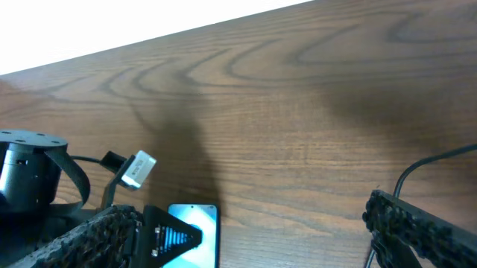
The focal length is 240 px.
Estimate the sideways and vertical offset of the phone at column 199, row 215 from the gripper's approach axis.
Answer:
Left 0.052 m and down 0.171 m.
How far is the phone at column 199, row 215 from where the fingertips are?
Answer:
0.257 m.
